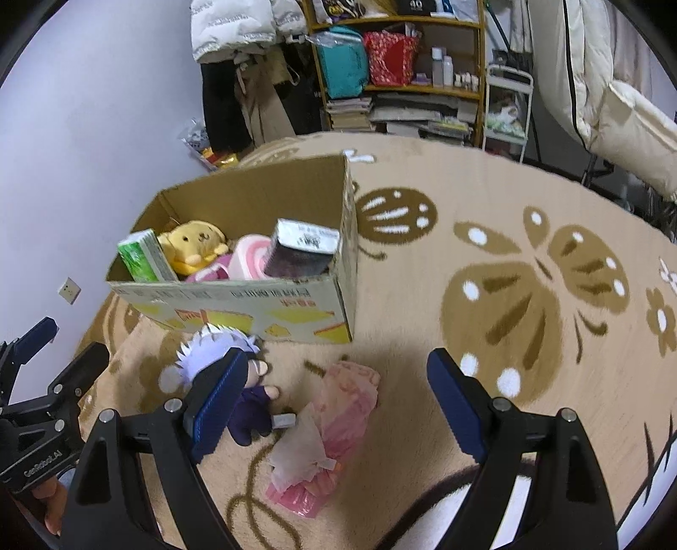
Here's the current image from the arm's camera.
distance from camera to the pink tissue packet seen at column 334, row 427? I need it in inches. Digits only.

6.8

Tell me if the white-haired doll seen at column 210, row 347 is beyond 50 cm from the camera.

No

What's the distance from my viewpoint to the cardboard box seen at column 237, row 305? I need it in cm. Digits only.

18.8

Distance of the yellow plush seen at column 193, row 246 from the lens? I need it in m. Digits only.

0.262

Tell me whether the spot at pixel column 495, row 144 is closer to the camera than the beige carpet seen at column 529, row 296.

No

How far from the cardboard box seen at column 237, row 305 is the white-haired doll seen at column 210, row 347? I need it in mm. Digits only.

55

